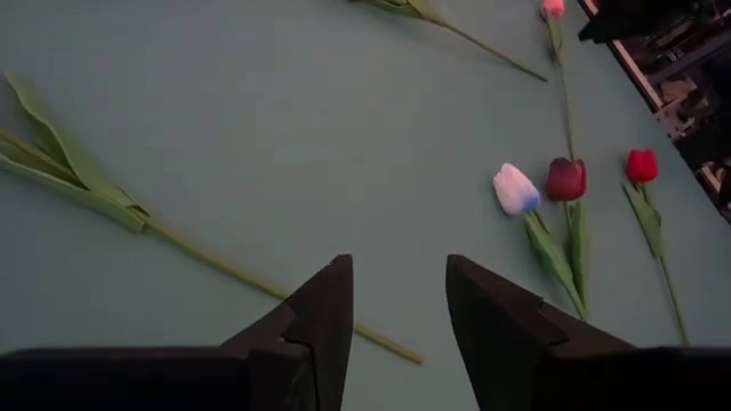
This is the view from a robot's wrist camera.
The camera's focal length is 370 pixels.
Hey, is the stem at (446, 24) at most 300 mm away from the gripper's fingertips if you measure in a straight line? True or false?
false
Say whether the stem at (446, 24) appears up or down from the red tulip at (567, 171) in the image.
up
What direction should the gripper shift laterally to get closer to the red tulip at (567, 171)?
right
